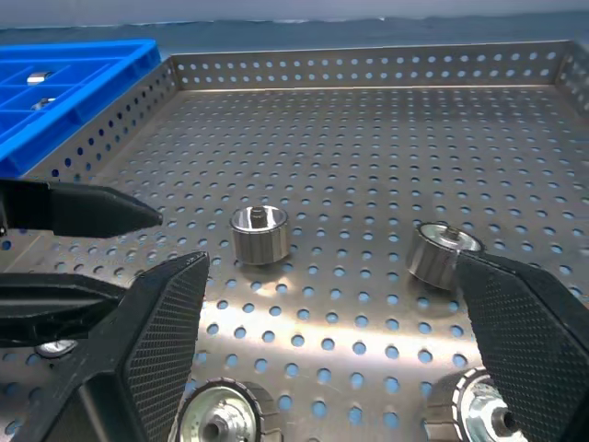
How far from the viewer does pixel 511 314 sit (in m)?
0.077

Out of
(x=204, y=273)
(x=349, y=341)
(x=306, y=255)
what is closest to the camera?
(x=204, y=273)

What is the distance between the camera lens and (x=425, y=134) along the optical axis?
12.38 inches

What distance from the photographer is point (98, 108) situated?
0.347 metres

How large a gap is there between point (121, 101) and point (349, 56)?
0.772 feet

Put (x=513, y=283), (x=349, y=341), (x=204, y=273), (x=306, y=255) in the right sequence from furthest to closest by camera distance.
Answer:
1. (x=306, y=255)
2. (x=349, y=341)
3. (x=204, y=273)
4. (x=513, y=283)

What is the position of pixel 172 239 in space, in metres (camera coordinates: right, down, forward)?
(-0.081, 0.013, 0.255)

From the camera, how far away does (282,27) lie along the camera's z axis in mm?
554

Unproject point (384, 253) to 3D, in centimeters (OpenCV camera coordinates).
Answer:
(5.9, 2.0, 22.4)

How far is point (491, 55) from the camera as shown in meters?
0.352

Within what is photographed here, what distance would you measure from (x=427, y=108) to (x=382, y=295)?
22.5 cm

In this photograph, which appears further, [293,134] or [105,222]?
[293,134]

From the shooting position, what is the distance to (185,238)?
25.6cm

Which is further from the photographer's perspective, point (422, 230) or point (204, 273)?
point (422, 230)

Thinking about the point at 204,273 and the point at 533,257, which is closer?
the point at 204,273

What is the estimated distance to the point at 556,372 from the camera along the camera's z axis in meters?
0.064

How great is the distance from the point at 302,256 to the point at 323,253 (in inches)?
0.53

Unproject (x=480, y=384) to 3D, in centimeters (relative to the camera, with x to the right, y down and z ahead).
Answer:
(7.2, 6.1, 13.5)

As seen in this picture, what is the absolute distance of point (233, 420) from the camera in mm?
137

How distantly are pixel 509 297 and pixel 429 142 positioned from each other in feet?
0.831

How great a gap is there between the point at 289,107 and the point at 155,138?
0.142 m

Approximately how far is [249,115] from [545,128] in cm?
27.1

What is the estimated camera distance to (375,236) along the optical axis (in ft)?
0.773
